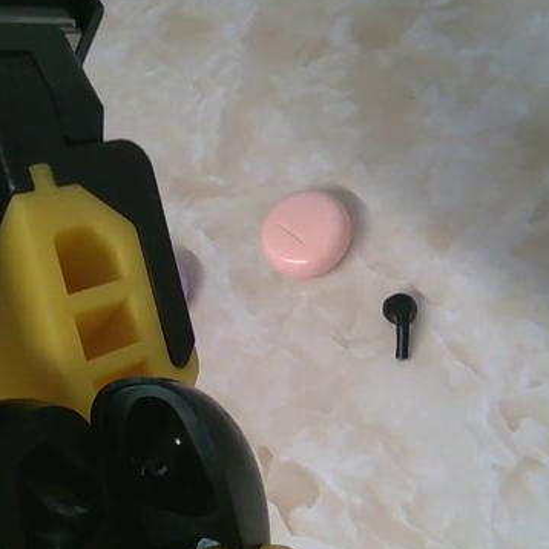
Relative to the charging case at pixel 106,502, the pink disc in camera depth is farther.
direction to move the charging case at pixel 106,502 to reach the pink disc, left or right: right
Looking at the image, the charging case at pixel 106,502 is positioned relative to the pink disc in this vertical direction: down.
